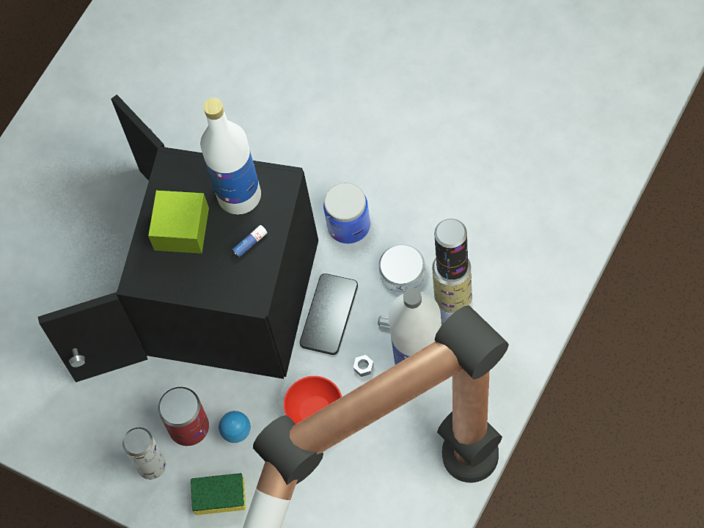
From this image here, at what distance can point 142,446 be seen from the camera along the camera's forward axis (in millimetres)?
2886

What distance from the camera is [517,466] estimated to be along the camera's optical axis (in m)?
3.74

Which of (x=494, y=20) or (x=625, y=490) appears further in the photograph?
(x=625, y=490)

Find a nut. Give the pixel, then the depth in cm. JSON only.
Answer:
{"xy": [362, 360], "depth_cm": 305.5}

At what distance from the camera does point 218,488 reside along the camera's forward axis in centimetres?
295.3

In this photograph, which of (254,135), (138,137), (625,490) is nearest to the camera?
(138,137)

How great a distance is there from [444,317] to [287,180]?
36.9cm

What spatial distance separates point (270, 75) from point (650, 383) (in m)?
1.14

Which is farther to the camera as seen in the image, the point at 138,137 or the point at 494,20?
the point at 494,20

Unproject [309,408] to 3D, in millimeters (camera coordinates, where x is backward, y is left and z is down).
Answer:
(-3031, 77, 257)

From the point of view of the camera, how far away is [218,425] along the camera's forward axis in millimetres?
2993

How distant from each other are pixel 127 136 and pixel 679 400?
141.9 centimetres

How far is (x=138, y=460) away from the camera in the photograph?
289.9 centimetres

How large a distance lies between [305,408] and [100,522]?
0.92 m

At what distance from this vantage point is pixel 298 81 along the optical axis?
3.33m

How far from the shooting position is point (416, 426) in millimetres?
3006

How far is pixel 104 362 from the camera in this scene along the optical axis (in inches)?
120.08

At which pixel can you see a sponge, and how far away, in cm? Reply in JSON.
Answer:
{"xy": [218, 493], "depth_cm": 294.9}

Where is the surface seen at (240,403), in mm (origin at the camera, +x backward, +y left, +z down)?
(-3049, 201, 251)
